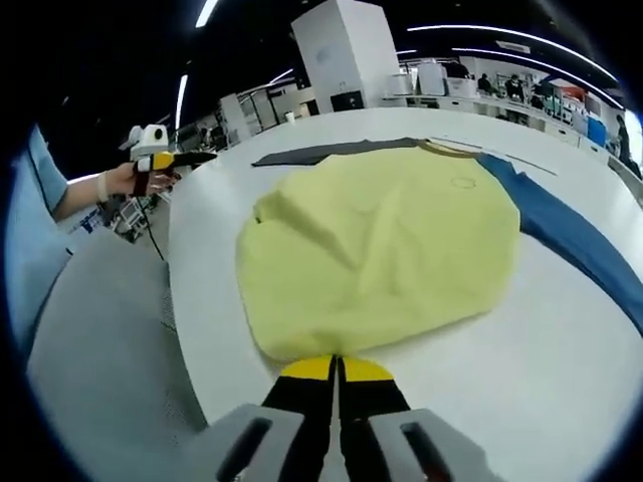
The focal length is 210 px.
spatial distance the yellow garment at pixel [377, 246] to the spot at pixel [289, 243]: 8.9 cm
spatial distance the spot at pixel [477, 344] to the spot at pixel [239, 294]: 19.9 cm
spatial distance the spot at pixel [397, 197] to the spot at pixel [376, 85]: 287.4 cm
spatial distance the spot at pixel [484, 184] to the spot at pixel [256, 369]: 31.2 cm
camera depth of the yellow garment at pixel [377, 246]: 17.8 cm
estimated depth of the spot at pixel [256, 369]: 12.9 cm
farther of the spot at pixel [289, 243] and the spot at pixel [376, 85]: the spot at pixel [376, 85]
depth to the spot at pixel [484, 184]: 20.7 cm
